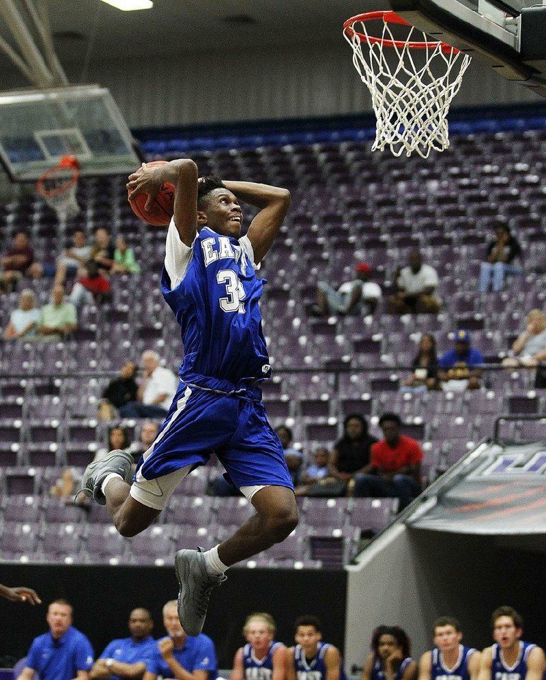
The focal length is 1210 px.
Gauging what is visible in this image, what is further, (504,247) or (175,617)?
(504,247)

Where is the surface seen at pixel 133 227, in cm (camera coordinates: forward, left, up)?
(2006, 231, 187)

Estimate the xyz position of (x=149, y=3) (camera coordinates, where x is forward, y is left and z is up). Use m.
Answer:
(17.33, 1.77, 4.81)

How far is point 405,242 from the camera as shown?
1684 centimetres

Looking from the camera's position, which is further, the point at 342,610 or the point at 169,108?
the point at 169,108

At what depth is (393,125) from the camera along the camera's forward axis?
6.50 meters

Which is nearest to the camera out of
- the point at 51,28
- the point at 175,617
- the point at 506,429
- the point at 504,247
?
the point at 175,617

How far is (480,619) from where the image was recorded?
1135 centimetres

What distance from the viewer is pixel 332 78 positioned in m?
24.7

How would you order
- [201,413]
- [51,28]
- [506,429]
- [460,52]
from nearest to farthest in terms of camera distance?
[201,413]
[460,52]
[506,429]
[51,28]

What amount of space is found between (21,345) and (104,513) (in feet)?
15.2

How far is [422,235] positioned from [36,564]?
8.34 m

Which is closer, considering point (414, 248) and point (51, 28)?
point (414, 248)

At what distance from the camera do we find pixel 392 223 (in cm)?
1770

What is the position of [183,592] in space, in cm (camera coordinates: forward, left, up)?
(518, 38, -108)

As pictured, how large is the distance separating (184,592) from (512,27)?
10.3 ft

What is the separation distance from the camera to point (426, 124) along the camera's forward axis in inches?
252

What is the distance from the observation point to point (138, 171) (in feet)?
16.4

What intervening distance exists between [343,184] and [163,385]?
25.6 ft

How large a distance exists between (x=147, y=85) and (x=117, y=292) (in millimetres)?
9946

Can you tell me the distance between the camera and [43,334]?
15969 mm

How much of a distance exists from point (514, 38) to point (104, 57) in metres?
20.9

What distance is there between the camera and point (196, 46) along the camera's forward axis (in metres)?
24.8
